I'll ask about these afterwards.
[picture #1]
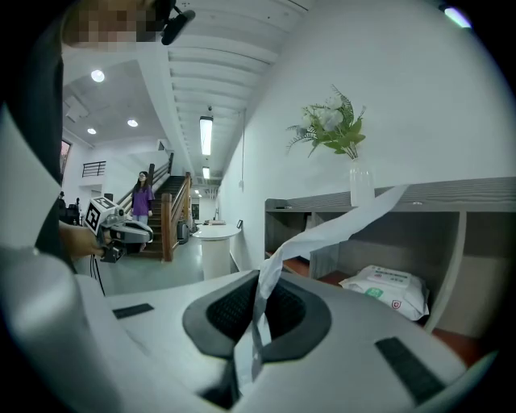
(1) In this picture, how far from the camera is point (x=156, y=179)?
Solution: 3.86 meters.
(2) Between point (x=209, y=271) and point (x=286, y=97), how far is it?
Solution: Close to 1.58 meters.
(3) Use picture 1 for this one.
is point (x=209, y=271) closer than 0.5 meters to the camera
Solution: no
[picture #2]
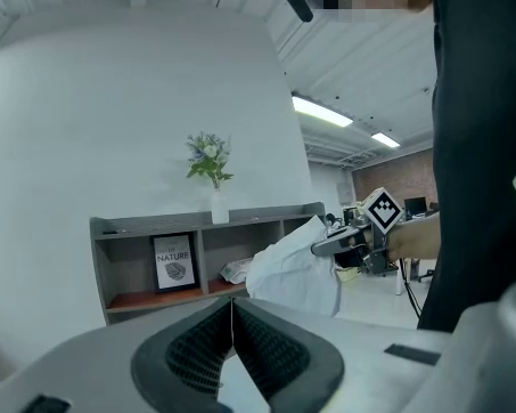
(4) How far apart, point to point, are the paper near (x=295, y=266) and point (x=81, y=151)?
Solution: Close to 0.79 meters.
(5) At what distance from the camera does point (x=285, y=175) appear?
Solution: 0.86 meters from the camera.
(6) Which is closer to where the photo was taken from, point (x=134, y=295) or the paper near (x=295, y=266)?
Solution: The nearer one is the paper near (x=295, y=266).
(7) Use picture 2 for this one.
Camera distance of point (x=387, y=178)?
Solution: Maybe 4.71 meters.
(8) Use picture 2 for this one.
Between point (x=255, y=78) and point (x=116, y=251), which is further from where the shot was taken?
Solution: Point (x=255, y=78) lies farther out.
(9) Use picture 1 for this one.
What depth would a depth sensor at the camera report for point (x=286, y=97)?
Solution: Depth: 0.63 meters.
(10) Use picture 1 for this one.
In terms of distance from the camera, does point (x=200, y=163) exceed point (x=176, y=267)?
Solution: yes
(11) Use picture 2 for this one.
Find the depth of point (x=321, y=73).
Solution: I'd estimate 1.93 meters.
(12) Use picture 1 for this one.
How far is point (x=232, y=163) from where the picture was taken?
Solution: Its depth is about 2.30 meters.
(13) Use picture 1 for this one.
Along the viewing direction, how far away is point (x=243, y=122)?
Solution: That's 1.69 meters.
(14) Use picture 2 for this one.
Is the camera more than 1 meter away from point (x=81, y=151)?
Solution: no
